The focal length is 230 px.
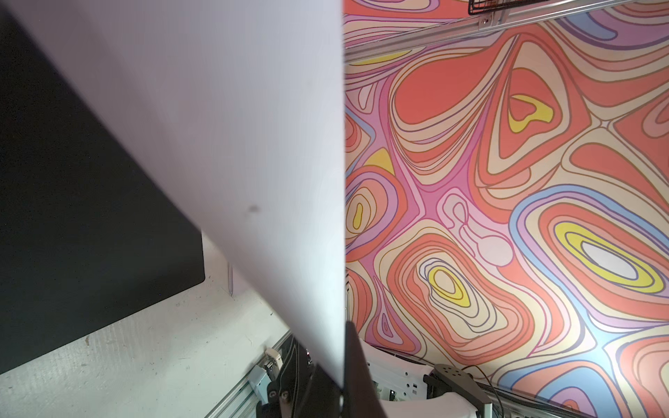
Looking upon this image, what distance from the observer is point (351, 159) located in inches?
33.76

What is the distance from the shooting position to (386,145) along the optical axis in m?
0.793

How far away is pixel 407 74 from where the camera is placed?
29.02 inches

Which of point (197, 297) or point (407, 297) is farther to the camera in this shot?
point (407, 297)

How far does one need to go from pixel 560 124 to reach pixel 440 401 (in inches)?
26.42

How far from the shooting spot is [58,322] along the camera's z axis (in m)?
0.237

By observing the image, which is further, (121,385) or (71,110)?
(121,385)

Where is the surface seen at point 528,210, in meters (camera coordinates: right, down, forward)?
(0.530, 0.012, 0.645)

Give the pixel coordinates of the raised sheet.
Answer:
(217, 126)

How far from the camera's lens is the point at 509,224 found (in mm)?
669

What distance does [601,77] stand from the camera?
0.553 metres

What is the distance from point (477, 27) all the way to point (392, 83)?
0.248 m

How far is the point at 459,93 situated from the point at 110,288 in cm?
84.3

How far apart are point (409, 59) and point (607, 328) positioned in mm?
881

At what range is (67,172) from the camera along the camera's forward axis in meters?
0.237

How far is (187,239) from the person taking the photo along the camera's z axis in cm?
34.9

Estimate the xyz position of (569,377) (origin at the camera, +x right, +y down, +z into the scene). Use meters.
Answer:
(0.665, 0.458, 0.667)
